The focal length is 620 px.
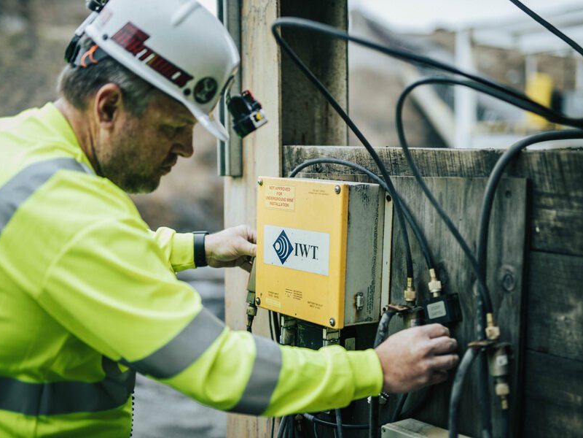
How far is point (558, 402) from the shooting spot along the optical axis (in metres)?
1.30

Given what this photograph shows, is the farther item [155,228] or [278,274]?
[155,228]

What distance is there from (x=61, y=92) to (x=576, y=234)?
1.15 metres

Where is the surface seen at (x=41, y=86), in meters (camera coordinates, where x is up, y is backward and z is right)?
(2.29, -10.71, -4.32)

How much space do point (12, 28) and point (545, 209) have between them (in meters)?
11.8

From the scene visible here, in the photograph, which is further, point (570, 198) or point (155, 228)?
point (155, 228)

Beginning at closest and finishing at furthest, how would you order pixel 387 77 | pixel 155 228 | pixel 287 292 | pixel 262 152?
pixel 287 292 → pixel 262 152 → pixel 155 228 → pixel 387 77

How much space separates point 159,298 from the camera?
1.16 metres

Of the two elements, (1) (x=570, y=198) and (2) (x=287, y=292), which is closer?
(1) (x=570, y=198)

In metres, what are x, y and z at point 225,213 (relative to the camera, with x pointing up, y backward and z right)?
(0.02, -2.28, -0.24)

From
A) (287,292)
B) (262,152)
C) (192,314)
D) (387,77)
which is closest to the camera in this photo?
(192,314)

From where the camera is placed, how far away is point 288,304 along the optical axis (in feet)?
5.58

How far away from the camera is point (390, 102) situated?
15.5 metres

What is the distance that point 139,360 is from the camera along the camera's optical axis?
1.14 m

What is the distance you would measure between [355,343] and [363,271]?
235 millimetres

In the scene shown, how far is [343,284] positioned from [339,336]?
6.5 inches

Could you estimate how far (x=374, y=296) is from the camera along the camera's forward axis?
64.4 inches

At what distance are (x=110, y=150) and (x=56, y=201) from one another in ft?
0.80

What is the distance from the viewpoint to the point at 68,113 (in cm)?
139

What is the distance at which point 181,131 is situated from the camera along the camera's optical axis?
1439mm

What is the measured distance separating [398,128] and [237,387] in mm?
617

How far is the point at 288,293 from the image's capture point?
1701mm

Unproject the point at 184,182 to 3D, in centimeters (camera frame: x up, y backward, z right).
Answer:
(62, -1043, -181)
